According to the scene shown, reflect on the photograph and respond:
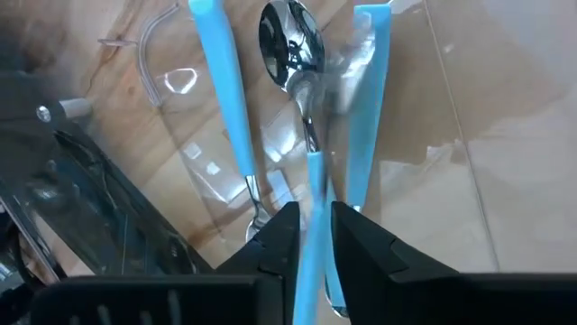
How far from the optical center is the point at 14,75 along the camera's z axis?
0.182 m

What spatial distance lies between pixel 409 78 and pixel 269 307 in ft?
0.404

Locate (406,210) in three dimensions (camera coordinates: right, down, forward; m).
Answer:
(0.061, 0.024, 0.153)

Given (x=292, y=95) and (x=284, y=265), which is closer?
(x=284, y=265)

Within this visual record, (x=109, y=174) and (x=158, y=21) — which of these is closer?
(x=158, y=21)

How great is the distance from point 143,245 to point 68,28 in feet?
0.465

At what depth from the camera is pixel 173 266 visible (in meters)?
0.186

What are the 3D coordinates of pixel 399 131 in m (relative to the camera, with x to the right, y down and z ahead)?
(0.053, -0.016, 0.141)

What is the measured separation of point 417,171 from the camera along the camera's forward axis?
0.478 ft

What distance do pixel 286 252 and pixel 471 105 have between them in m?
0.115

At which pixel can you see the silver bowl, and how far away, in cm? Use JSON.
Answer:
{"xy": [290, 39], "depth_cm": 12.2}

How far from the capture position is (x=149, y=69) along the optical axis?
0.556ft

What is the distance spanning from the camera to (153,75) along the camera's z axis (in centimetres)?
17.0

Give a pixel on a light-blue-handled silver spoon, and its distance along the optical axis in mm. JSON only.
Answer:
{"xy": [297, 82], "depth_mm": 127}

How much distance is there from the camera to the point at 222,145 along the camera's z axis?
173mm

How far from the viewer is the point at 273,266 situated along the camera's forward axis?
0.197 feet

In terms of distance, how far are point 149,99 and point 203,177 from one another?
0.188 feet

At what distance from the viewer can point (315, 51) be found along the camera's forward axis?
0.406 feet
